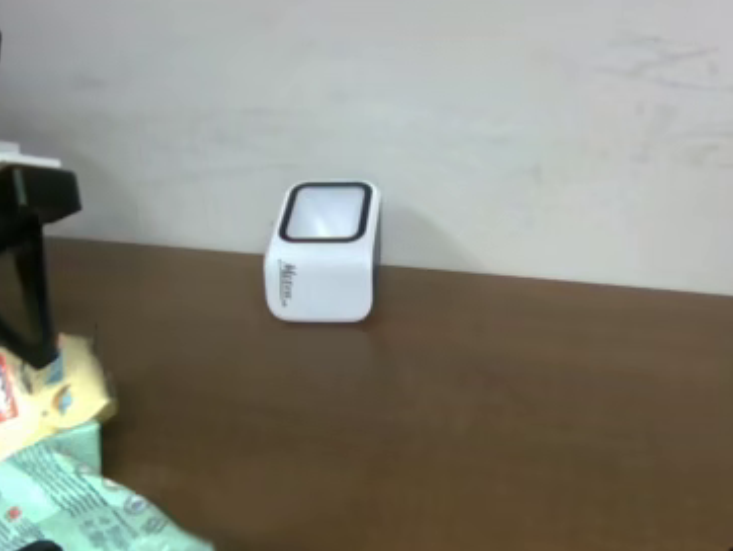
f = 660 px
Query: In this photo, which way must the teal packet travel vertically to reach the small rounded scanner: up or down?
Result: up
Query: In comparison with the small rounded scanner, is the teal packet positioned left or right in the photo?
Result: left
Query: Answer farther or closer: relative to the camera, which way must the teal packet move to reach the small rounded scanner?
Result: farther
